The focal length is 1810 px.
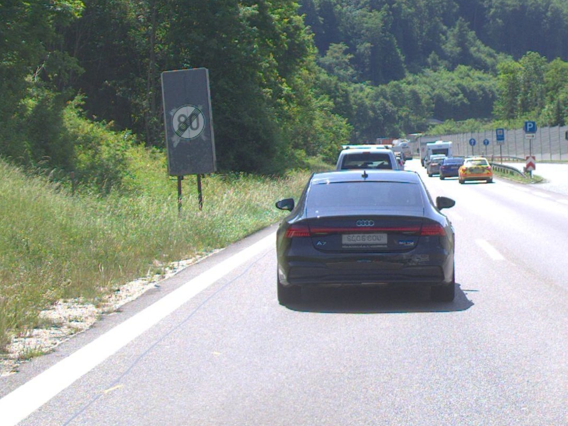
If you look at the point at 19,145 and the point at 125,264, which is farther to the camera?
the point at 19,145

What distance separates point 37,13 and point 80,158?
3.78 m

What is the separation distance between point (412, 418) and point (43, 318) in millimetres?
7338

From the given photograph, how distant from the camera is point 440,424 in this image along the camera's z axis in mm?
10566

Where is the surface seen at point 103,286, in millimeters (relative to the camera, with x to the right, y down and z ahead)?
(-2225, 901, 22331)

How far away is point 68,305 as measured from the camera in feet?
65.6

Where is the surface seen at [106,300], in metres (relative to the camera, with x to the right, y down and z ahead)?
(-2.05, 1.00, 20.91)

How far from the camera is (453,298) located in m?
18.6

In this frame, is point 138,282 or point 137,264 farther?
point 137,264

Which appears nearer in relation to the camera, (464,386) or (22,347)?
(464,386)

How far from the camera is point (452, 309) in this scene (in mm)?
18546

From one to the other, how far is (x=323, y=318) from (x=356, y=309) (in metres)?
1.36

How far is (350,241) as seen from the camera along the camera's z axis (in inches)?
708

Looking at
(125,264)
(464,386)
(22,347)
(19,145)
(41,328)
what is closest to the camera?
(464,386)

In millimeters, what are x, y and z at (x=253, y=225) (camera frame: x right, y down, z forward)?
(-597, 248, 35196)

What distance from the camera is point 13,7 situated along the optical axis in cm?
4561

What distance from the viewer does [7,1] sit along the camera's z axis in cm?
4756

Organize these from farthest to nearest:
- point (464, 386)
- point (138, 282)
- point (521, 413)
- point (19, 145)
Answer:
point (19, 145) > point (138, 282) > point (464, 386) > point (521, 413)

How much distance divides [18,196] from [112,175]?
13.6 metres

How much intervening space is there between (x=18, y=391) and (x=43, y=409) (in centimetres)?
96

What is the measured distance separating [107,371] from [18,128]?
95.8 feet

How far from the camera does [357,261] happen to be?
17.8 meters

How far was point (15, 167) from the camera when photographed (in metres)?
35.1
